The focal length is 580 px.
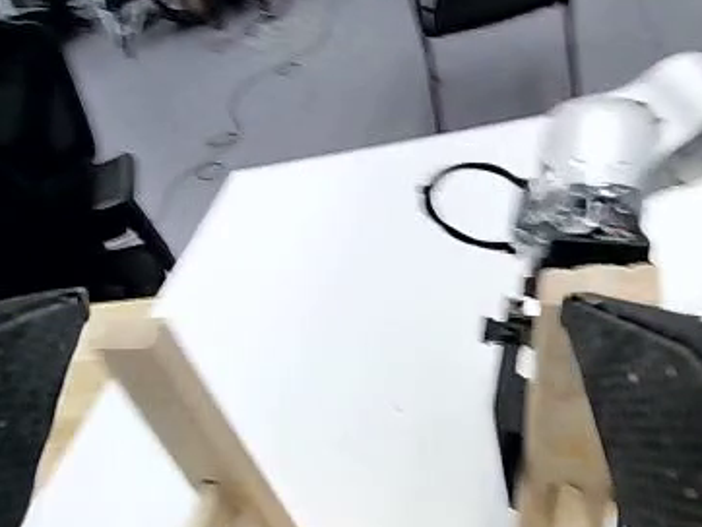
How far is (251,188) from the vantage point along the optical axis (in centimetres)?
79.3

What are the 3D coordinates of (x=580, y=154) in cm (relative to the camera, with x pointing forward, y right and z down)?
(31.0, 11.7, -5.6)

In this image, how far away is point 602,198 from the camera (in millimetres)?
293

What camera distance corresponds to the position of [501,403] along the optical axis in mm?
299

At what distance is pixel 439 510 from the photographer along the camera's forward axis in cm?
40.1

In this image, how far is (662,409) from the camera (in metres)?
0.075

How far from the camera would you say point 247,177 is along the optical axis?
81.8 cm

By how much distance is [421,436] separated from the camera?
449 mm

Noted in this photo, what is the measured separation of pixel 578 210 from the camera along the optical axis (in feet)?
0.957

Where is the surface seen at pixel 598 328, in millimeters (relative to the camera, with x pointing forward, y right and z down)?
(90, 36, 10)

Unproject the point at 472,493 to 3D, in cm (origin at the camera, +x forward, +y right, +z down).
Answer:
(40.5, 8.0, 15.4)

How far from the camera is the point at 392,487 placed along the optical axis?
0.423 metres
